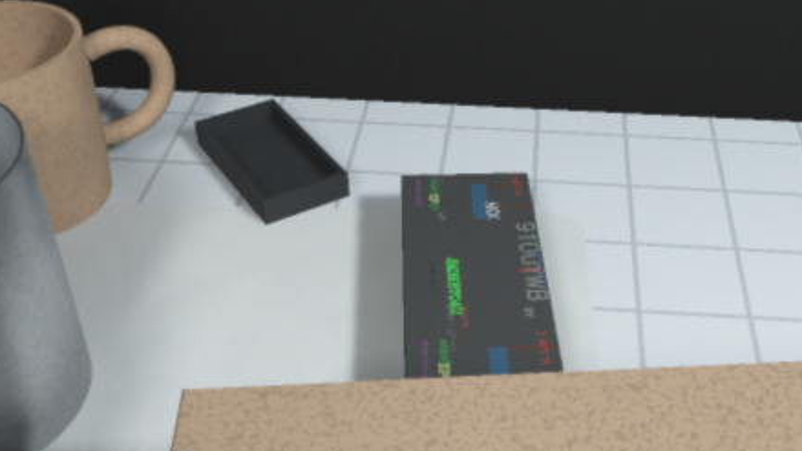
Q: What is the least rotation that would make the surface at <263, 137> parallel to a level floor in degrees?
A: 0°
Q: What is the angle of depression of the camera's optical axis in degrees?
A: 37°
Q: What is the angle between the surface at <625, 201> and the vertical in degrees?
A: 90°
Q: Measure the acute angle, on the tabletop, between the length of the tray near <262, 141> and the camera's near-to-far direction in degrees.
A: 29°
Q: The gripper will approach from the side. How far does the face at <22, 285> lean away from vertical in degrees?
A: 0°
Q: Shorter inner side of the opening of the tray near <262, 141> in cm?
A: 3.4 cm
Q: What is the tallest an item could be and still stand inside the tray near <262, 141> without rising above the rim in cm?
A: 1.0 cm
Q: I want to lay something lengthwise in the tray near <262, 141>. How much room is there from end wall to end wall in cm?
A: 6.9 cm
